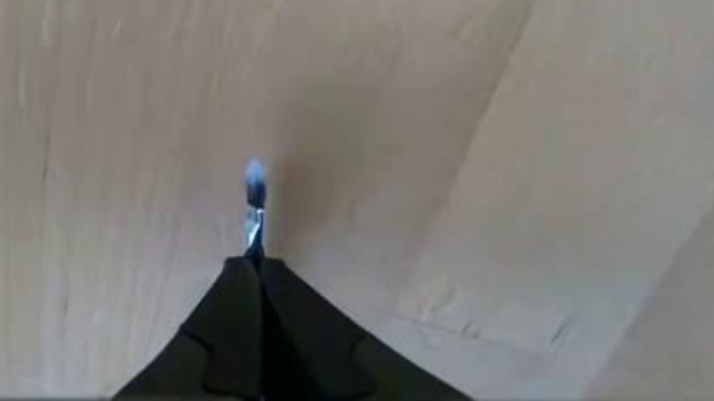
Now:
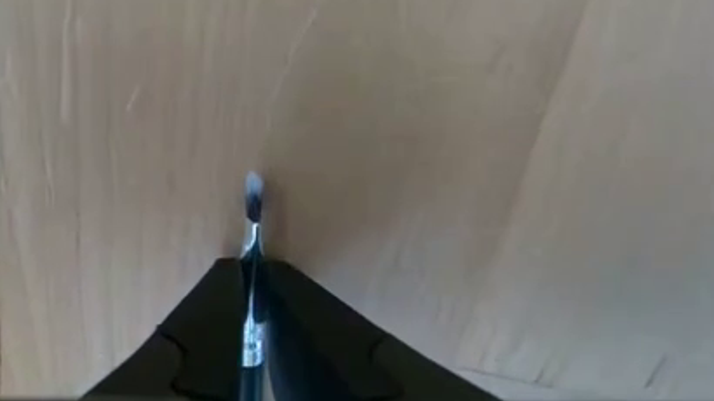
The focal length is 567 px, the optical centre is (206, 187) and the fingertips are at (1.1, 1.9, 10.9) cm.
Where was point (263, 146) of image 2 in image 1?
[240, 92]
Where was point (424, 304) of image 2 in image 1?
[369, 257]
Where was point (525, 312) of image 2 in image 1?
[457, 270]
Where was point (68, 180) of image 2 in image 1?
[46, 110]
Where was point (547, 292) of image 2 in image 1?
[482, 251]
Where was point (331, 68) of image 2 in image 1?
[314, 20]
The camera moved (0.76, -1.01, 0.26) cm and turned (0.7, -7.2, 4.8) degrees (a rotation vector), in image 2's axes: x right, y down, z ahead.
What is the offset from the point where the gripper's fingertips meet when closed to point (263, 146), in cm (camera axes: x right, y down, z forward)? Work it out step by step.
Match in image 1: (240, 92)
Lens distortion: small
With the camera's turn undone = (240, 92) rotated by (-0.7, 7.2, -4.8) degrees = (304, 92)
Disparity in y = 92 − 146 = -54 px
Pixels from centre = 92 − 187 = -95 px
Depth = (focal length × move down − pixels from centre × move ahead) ÷ disparity = (567 × (-1.01) − (-95) × 0.26) ÷ (-54) = (-572.67 − (-24.7)) ÷ (-54) = -547.97 ÷ (-54) = 10.1 cm
Right of the camera = (x − centre x) × depth ÷ focal length = (263 − 206) × 10.1 ÷ 567 = 1.0 cm
Down from the camera = (y − centre y) × depth ÷ focal length = (146 − 187) × 10.1 ÷ 567 = -0.7 cm
From the fingertips = (right, down, depth) − fingertips = (1.0, -0.7, 10.1) − (1.1, 1.9, 10.9) = (-0.1, -2.6, -0.8) cm
Would the fingertips close on that exact spot? no
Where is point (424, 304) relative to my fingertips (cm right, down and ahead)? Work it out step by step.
Match in image 1: (369, 257)
Lens distortion: small
With the camera's turn undone = (369, 257) rotated by (-0.7, 7.2, -4.8) degrees = (456, 250)
Disparity in y = 250 − 304 = -54 px
Pixels from centre = 250 − 187 = 63 px
Depth = (focal length × move down − pixels from centre × move ahead) ÷ disparity = (567 × (-1.01) − 63 × 0.26) ÷ (-54) = (-572.67 − 16.38) ÷ (-54) = -589.05 ÷ (-54) = 10.9 cm
Right of the camera = (x − centre x) × depth ÷ focal length = (424 − 206) × 10.9 ÷ 567 = 4.2 cm
Down from the camera = (y − centre y) × depth ÷ focal length = (304 − 187) × 10.9 ÷ 567 = 2.2 cm
From the fingertips = (right, down, depth) − fingertips = (4.2, 2.2, 10.9) − (1.1, 1.9, 10.9) = (3.1, 0.3, 0.0) cm
Would the fingertips close on that exact spot? maybe
